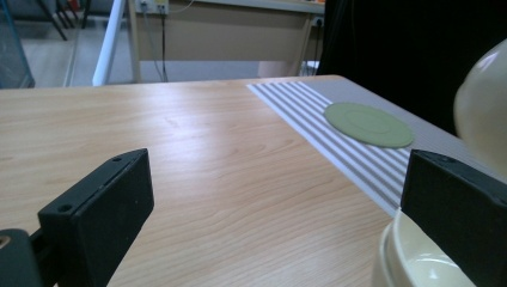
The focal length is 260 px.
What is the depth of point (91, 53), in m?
2.441
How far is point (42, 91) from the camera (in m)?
0.416
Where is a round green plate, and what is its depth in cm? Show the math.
Location: (364, 122)
Opposite edges: (324, 111), (412, 138)
Size in the image = √((412 − 324)² + (138 − 111)²) = 92 px
Physical size ≈ 15.9 cm
Distance from the camera = focal length × physical size / size in the image = 260 × 15.9 / 92 = 44.9 cm
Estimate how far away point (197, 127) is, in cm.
39.2
